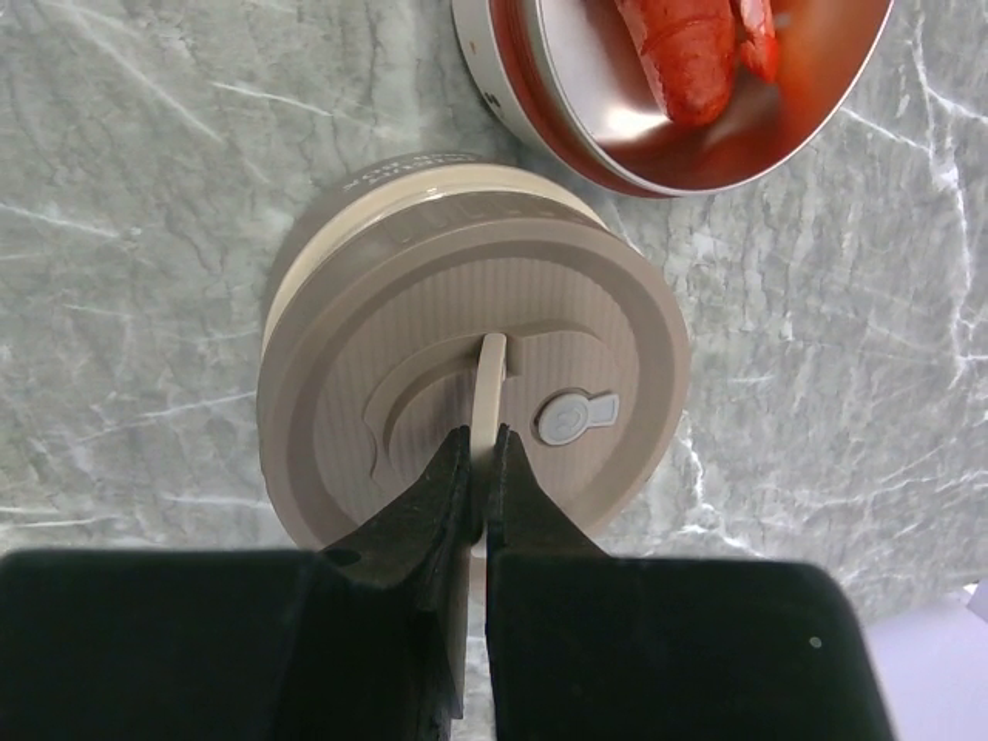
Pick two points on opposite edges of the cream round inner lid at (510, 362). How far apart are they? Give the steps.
Actual size ≈ 10.8 cm
Endpoints: (261, 378), (688, 352)
Size in the image = √((688 - 261)² + (378 - 352)²) = 428 px
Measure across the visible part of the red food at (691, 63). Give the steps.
Actual size ≈ 4.0 cm
Endpoints: (642, 63), (777, 63)
Size in the image = 777 - 642 = 135 px
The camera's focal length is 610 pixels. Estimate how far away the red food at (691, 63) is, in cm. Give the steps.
Depth = focal length × actual size / size in the image = 610 × 4.0 / 135 = 18.1 cm
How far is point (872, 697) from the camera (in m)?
0.030
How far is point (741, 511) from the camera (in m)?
0.350
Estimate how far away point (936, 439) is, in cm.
39.7
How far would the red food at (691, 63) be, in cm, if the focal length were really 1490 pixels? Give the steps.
Depth = focal length × actual size / size in the image = 1490 × 4.0 / 135 = 44.1 cm
